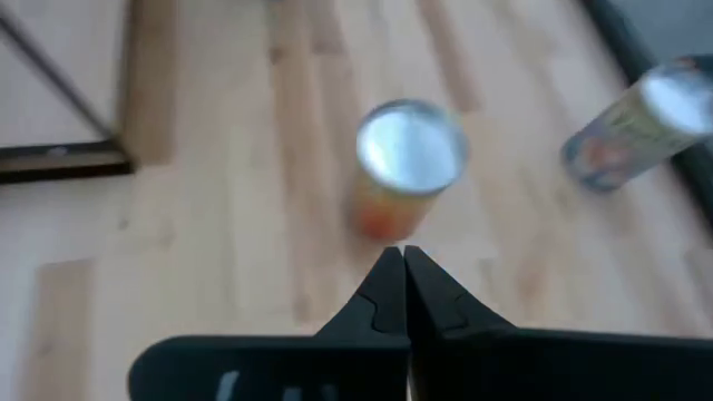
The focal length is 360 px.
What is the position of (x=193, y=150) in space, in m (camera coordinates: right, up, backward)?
(-0.145, 0.045, -0.309)

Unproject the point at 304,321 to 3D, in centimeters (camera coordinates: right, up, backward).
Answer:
(-4.1, -8.6, -26.0)

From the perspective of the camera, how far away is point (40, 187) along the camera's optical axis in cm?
28.0

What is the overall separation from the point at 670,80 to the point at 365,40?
27.4 centimetres

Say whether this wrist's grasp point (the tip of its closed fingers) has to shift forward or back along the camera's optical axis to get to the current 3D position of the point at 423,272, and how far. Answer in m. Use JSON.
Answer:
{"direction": "back", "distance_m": 0.025}

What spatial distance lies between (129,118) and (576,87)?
1.497 feet

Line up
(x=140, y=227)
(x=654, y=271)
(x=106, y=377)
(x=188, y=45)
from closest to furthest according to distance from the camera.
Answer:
(x=106, y=377) < (x=140, y=227) < (x=654, y=271) < (x=188, y=45)

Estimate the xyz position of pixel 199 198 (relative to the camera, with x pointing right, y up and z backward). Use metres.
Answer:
(-0.131, 0.003, -0.291)

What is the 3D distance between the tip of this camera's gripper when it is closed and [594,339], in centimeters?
7.5

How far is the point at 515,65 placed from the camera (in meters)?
0.403

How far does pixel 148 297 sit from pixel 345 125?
0.214 m

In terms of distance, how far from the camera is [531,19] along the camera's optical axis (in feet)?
1.448

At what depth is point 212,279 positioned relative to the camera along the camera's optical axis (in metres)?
0.265

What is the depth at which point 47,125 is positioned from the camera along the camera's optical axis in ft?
0.831

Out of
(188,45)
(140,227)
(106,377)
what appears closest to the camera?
(106,377)

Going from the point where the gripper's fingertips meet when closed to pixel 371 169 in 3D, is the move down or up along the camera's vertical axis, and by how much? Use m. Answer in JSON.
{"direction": "up", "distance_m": 0.038}

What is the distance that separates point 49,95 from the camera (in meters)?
0.263

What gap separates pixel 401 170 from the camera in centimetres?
21.2

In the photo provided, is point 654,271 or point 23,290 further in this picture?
point 654,271

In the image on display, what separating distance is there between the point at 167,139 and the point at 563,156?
0.371 m

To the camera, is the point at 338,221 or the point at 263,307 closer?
the point at 263,307

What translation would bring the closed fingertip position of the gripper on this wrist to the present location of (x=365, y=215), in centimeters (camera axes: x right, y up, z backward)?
(-0.7, 0.9, -16.0)

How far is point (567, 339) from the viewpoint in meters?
0.034

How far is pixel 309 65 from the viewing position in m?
0.367

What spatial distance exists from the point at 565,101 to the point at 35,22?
0.496 metres

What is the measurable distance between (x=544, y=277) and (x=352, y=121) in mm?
217

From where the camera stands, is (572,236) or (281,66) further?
(281,66)
